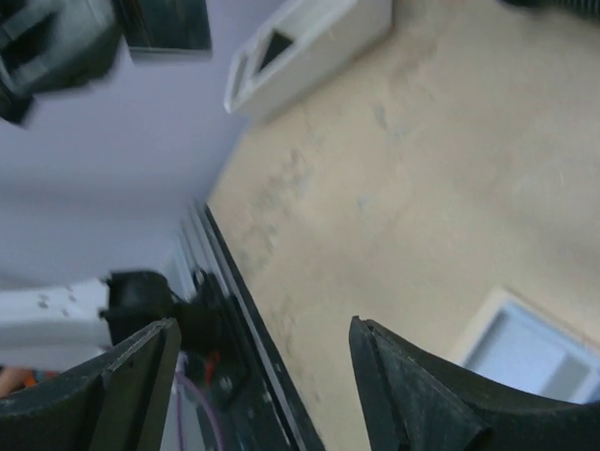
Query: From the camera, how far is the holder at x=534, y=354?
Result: roughly 261 millimeters
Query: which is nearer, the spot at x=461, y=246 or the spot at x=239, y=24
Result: the spot at x=461, y=246
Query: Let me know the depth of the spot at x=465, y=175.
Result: roughly 344 millimeters
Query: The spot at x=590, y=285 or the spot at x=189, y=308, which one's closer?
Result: the spot at x=590, y=285
